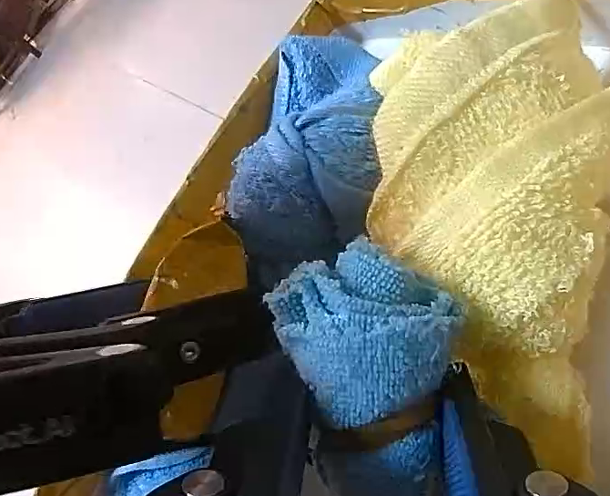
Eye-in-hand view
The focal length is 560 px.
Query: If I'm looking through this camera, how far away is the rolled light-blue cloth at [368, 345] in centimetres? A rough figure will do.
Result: 10
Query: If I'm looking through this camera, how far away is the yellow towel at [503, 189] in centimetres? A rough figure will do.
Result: 12
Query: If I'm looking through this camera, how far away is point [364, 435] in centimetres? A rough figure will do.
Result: 11
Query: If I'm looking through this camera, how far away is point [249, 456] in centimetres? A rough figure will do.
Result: 9
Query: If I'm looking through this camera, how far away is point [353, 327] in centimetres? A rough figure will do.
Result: 10
